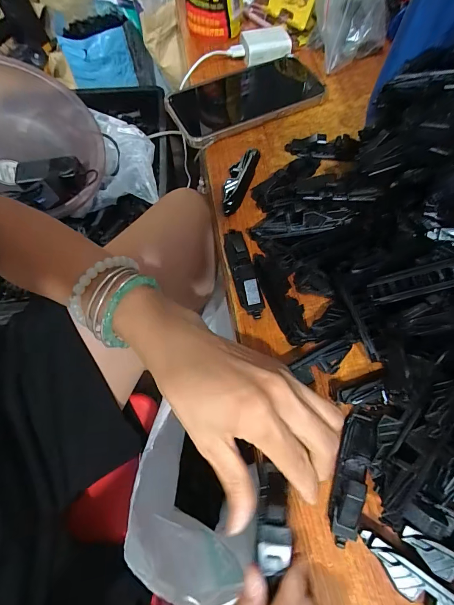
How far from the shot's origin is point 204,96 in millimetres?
490

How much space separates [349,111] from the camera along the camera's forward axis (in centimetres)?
37.2

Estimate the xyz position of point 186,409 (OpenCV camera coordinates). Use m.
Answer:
(-0.023, 0.062, 0.193)

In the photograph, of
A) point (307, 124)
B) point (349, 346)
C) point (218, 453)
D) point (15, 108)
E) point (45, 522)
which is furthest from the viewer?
point (15, 108)

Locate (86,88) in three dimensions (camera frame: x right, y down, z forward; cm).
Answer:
(-35.8, -54.5, 85.0)

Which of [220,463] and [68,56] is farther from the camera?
[68,56]

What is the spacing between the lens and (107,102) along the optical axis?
843 millimetres

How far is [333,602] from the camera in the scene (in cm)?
19.5

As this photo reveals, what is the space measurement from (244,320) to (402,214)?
15.9 centimetres

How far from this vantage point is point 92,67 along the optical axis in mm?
794

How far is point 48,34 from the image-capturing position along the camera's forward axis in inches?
40.80

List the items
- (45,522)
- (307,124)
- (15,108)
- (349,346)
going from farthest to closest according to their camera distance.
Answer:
(15,108) → (307,124) → (45,522) → (349,346)

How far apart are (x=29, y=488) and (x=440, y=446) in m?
0.34

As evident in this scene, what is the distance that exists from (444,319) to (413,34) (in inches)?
9.12

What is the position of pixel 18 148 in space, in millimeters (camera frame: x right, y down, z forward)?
(-497, -366, 796)

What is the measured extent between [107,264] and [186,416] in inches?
4.81

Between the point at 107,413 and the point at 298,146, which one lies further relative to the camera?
the point at 107,413

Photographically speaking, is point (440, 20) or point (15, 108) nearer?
point (440, 20)

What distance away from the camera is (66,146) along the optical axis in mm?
792

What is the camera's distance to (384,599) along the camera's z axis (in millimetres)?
194

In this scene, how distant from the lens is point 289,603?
170 mm

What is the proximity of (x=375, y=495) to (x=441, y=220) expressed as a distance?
0.19 meters

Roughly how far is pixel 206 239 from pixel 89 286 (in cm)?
14.0
